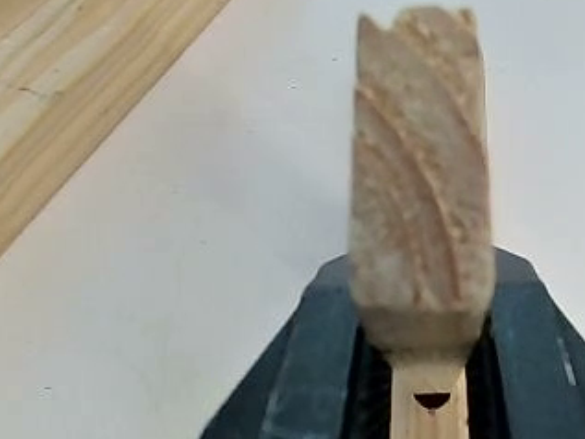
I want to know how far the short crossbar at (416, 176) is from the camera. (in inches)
2.4 inches
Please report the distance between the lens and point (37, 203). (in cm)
18.0 centimeters
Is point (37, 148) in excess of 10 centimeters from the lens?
yes
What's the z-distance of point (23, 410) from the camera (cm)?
16.1 centimeters
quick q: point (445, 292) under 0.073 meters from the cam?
yes
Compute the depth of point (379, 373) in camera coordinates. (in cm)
6.9 centimeters
